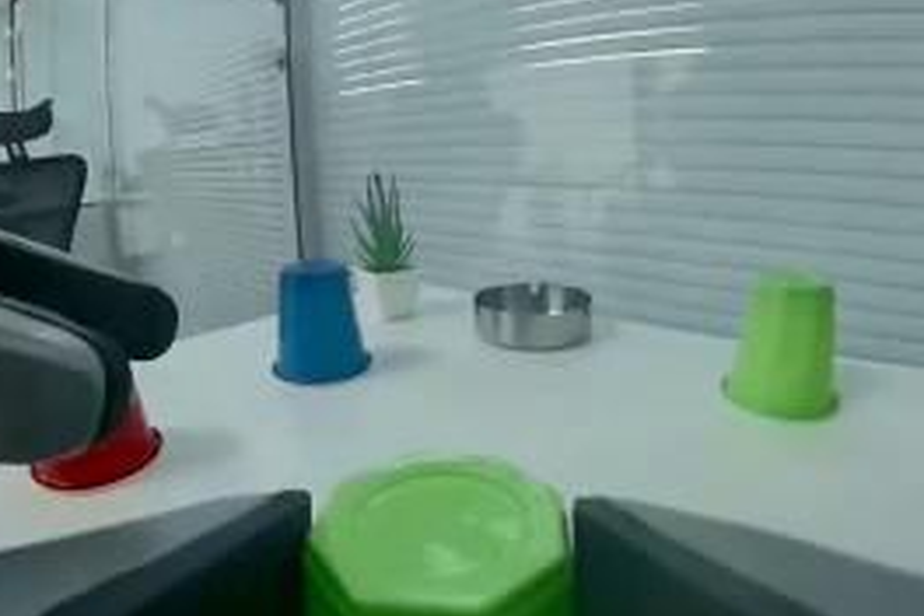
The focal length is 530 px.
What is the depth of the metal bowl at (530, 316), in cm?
41.0
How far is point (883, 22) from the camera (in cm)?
32.6
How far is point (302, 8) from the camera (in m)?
0.77
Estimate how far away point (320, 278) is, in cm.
34.4
